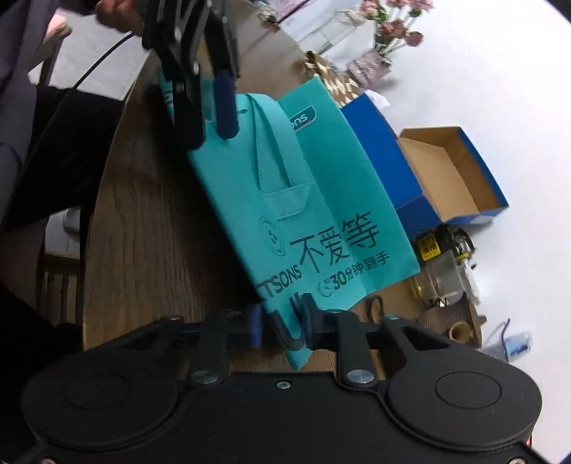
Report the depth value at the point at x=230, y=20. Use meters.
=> 0.167
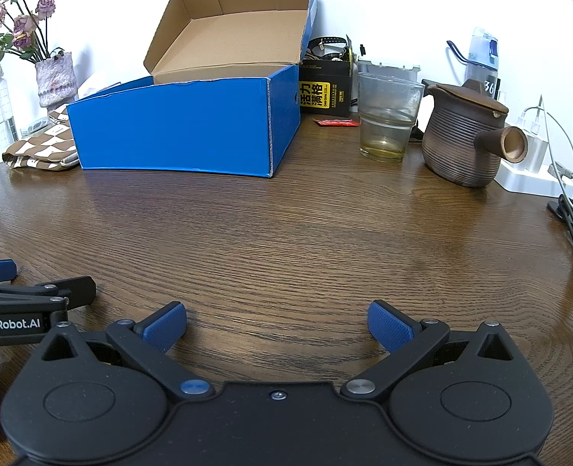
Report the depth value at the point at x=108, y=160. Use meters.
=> 0.314
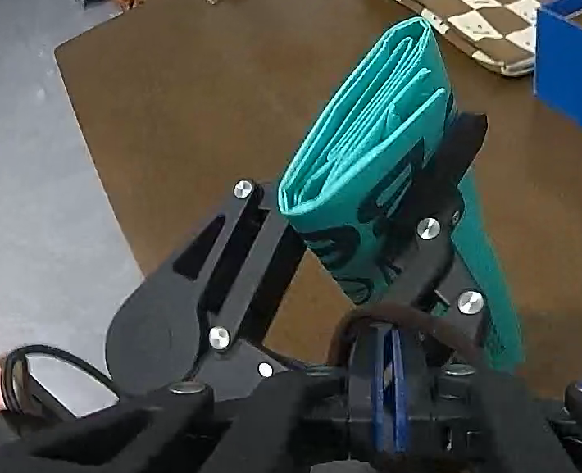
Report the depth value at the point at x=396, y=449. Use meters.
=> 0.095
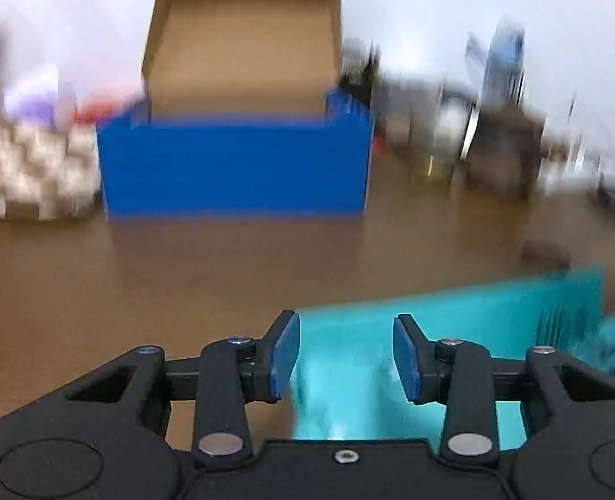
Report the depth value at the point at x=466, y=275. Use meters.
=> 0.361
